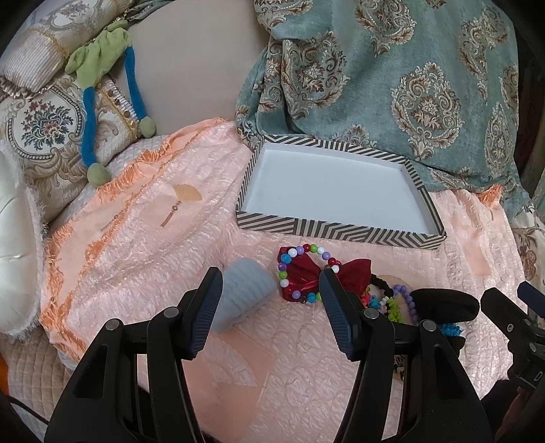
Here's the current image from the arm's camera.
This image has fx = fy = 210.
Query: Need the farther of the surface at x=295, y=96 and the surface at x=235, y=199 from the camera.
Result: The surface at x=295, y=96, I'd say.
Query: please estimate depth for the surface at x=391, y=148
Result: 0.409 meters or so.
Query: How far does the camera sit from the surface at x=204, y=194?
Result: 0.356 meters from the camera.
Query: Estimate the extra distance from the camera to the surface at x=150, y=126 compared with the surface at x=280, y=309.
Result: It's 0.380 meters deeper.
Query: Could you tell me how far apart the surface at x=150, y=126 and the surface at x=204, y=194 really are?
Result: My estimate is 0.482 meters.
Query: Can you tell how far the surface at x=213, y=289 is from the camera?
Result: Roughly 0.100 meters.
